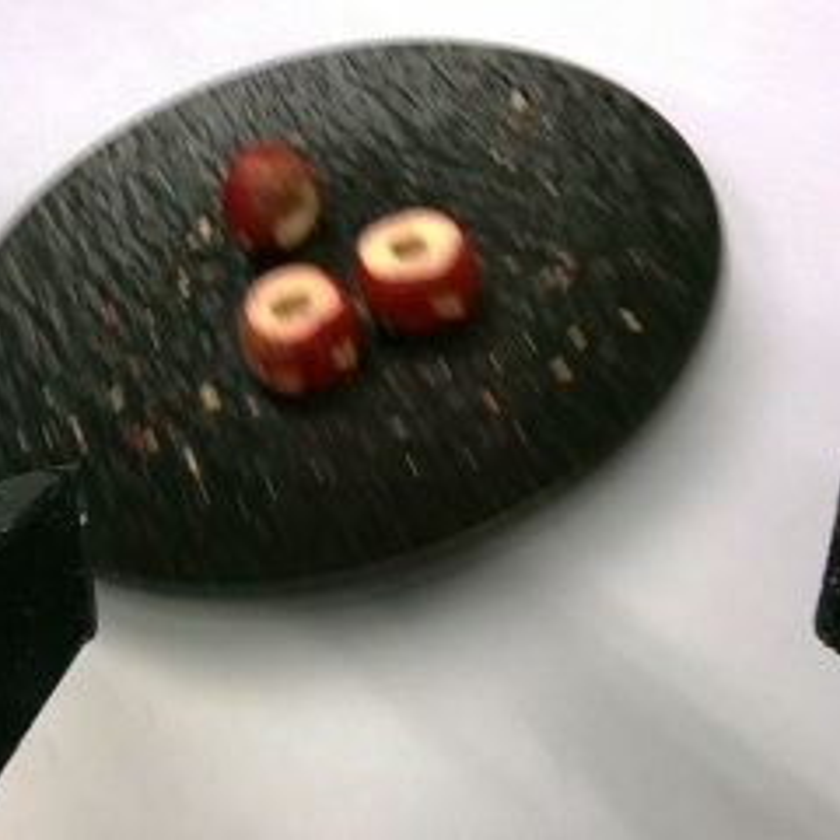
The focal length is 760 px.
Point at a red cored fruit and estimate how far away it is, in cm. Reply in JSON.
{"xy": [299, 330], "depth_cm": 17.9}
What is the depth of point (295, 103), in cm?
26.1
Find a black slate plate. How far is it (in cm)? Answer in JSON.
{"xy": [257, 491], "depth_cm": 17.1}
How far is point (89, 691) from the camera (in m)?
0.165
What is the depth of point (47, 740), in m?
0.160
